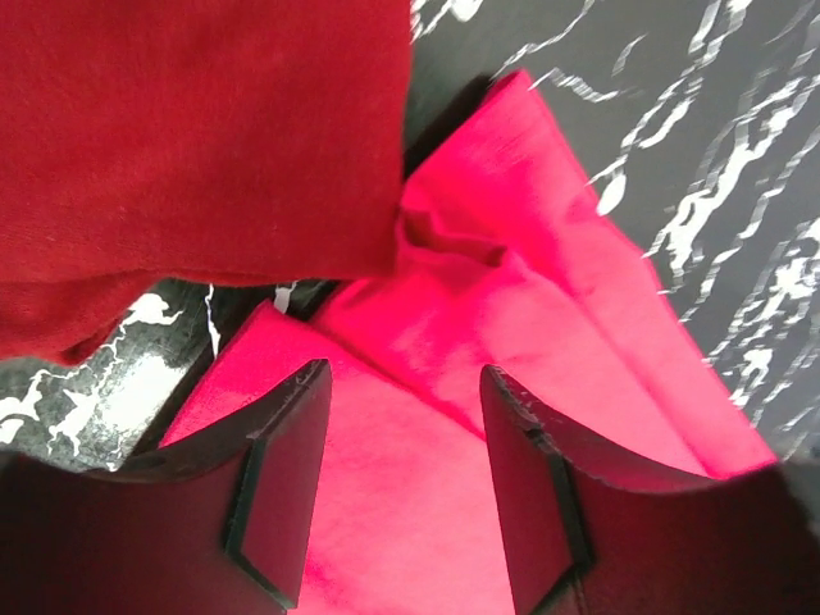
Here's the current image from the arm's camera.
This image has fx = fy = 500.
Question: Could you work out how far sideways the hand has to go to line up with the crimson cloth at column 514, row 278 (centimeters)? Round it.
Answer: 4cm right

Question: If the gripper moves 3.3cm in the direction it points, is it still short of the crimson cloth at column 514, row 278, or not?
Answer: yes

